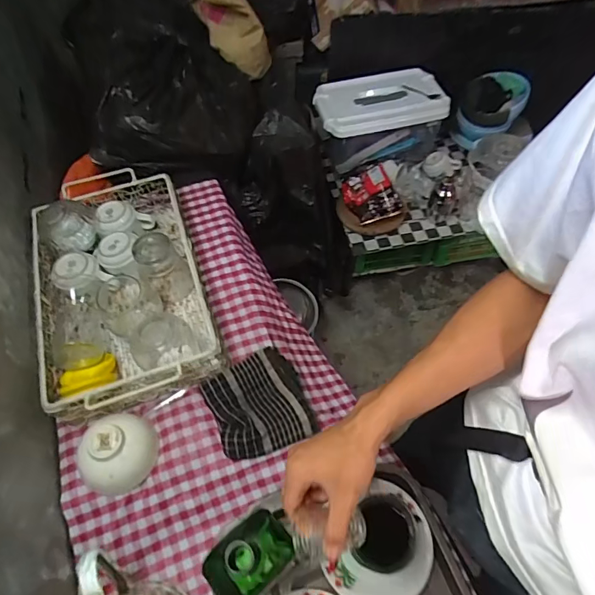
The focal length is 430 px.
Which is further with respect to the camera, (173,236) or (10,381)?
(173,236)

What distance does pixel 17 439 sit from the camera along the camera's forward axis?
0.54 meters

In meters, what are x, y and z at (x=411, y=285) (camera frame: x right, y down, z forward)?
(0.434, -0.045, 1.635)

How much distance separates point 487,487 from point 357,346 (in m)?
1.06

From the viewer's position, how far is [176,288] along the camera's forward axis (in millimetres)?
759

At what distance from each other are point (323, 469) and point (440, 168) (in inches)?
44.86

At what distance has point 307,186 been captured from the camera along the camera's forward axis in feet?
3.43

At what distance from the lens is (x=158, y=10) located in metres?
0.82

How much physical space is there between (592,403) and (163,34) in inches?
36.60

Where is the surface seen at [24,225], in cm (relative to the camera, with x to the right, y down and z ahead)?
(-47.9, -12.6, 75.3)

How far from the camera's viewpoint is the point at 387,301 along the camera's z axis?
1.64m

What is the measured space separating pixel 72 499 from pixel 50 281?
349 millimetres

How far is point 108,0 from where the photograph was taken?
32.22 inches

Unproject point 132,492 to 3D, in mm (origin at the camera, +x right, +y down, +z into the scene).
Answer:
(-229, 270, 594)

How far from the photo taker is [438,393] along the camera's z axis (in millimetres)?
411

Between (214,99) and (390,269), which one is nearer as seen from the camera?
(214,99)

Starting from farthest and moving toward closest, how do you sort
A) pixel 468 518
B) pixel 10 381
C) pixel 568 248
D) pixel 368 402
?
pixel 10 381, pixel 468 518, pixel 368 402, pixel 568 248

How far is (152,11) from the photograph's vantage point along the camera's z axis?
0.82 metres

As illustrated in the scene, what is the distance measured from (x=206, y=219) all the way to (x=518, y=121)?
1132 millimetres

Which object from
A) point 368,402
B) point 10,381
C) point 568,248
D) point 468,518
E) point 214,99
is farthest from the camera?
point 214,99

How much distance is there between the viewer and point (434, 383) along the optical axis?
1.334ft

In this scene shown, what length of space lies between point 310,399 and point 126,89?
635 mm

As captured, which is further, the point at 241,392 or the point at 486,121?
the point at 486,121
